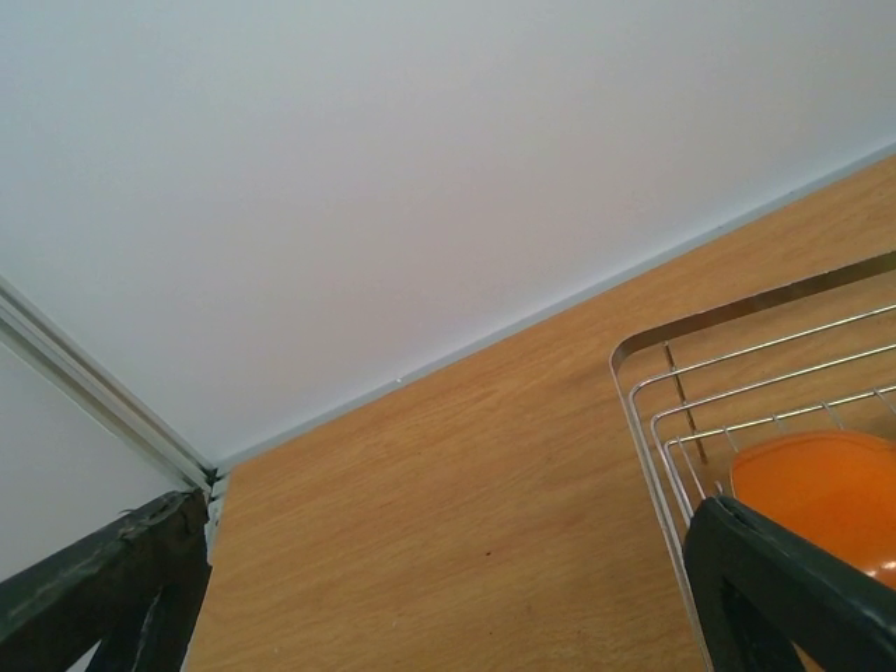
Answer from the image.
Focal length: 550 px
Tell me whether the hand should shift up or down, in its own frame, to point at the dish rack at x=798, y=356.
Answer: Go down.
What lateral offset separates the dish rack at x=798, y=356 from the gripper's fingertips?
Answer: Something like 0.259 m to the right.
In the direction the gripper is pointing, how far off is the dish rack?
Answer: Roughly 0.289 m ahead of the tips.
